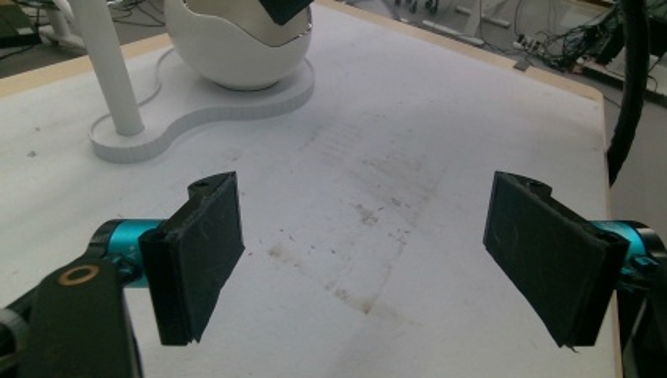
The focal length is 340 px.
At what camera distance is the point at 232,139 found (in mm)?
303

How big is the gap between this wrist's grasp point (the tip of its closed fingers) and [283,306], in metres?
0.110

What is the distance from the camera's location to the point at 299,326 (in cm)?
18.8

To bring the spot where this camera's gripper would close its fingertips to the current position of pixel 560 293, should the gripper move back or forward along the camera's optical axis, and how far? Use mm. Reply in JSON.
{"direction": "back", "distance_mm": 36}

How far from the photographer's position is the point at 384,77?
1.474ft

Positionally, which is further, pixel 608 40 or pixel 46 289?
pixel 608 40

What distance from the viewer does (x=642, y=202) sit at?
156.8 cm

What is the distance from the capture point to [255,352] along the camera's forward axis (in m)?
0.175

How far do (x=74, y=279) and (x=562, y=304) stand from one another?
100 mm

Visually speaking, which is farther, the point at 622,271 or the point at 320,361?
the point at 320,361

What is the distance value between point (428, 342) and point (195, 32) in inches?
11.33

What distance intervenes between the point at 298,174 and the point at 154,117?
13.3cm

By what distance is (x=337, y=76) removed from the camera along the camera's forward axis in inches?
17.03

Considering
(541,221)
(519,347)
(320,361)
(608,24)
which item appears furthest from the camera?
(608,24)

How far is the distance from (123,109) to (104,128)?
29mm

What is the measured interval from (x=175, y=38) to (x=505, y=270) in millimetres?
315

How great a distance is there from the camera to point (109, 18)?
8.76 inches

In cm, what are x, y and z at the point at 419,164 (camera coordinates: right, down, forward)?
(8.1, -2.2, 31.7)

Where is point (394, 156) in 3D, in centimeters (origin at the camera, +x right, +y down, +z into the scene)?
(5.8, -2.9, 31.9)

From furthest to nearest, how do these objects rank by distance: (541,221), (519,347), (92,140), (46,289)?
(92,140), (519,347), (541,221), (46,289)

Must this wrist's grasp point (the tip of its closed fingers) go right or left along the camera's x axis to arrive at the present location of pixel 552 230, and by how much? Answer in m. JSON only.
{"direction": "right", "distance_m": 0.041}

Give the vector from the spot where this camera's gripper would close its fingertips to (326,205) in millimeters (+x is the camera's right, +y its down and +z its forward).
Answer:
(-15, 7, 147)

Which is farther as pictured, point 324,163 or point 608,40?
point 608,40

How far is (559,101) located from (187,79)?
1.586 feet

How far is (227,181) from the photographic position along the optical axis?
0.318 feet

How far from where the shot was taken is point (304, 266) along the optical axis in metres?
0.217

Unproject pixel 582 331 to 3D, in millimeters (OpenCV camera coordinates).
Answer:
(54, 31, 72)
